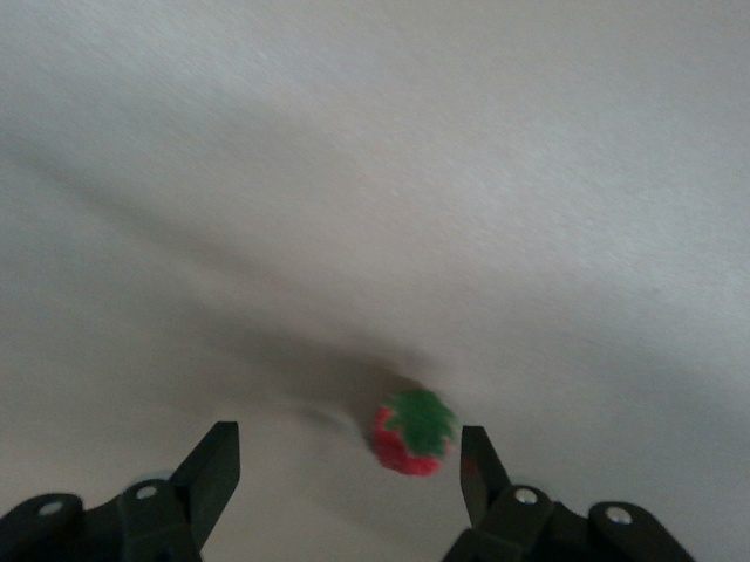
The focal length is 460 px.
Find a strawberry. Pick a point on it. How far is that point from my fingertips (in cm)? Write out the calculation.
Where the fingertips would meet: at (350, 457), depth ≈ 16.4 cm
Strawberry: at (415, 426), depth ≈ 16.5 cm
Forward = object depth − fingertip depth = 16.5 − 16.4 = 0.1 cm
Right of the fingertips ≈ 2.4 cm
Down from the fingertips ≈ -1.1 cm
Total distance = √(forward² + right² + down²) = √(0.1² + 2.4² + (-1.1)²) = 2.6 cm
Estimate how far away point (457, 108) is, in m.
0.160
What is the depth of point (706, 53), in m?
0.158
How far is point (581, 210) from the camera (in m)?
0.170
